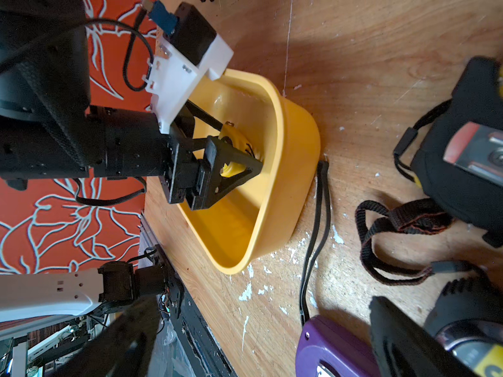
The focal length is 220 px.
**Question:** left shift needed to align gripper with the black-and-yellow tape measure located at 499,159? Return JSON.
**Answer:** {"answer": false}

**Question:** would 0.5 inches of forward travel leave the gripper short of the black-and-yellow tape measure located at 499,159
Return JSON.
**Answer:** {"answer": true}

